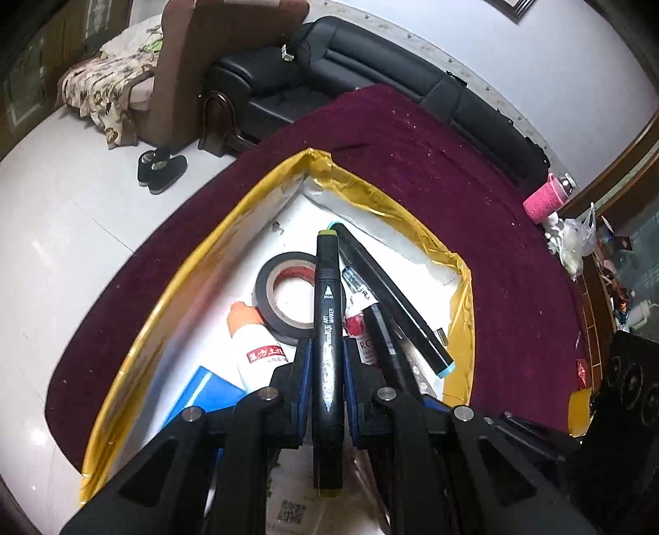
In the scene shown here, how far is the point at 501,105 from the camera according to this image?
3.342 feet

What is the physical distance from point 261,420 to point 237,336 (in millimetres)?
64

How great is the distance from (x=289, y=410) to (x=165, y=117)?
135.2 cm

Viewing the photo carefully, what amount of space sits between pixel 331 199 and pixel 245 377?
15.3cm

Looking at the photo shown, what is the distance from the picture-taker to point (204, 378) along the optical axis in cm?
10.6

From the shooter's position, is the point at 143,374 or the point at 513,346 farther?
the point at 513,346

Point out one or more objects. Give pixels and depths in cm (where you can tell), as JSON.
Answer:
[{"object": "pink wrapped can", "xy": [546, 199]}, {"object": "gold-rimmed white tray", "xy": [214, 243], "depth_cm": 11.3}, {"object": "black sofa", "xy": [370, 65], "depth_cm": 99.6}, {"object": "white glue bottle", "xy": [260, 349], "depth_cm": 11.5}, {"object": "black tape roll", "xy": [284, 296], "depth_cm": 16.3}, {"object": "maroon cloth", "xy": [473, 185], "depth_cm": 40.9}]

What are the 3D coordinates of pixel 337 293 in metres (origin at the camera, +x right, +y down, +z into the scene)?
(0.005, 0.008, 0.126)

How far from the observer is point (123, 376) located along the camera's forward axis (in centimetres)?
7.1

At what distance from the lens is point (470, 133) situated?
43.61 inches

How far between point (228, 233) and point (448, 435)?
5.20 inches

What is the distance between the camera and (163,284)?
0.441 feet

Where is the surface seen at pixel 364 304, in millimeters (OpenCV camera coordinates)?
(23, 17, 156)

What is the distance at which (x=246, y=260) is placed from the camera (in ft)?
0.529

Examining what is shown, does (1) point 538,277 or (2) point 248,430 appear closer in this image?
(2) point 248,430

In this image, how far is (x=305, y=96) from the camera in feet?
3.404

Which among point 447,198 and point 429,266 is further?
point 447,198

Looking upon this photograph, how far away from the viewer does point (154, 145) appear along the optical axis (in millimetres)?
1006
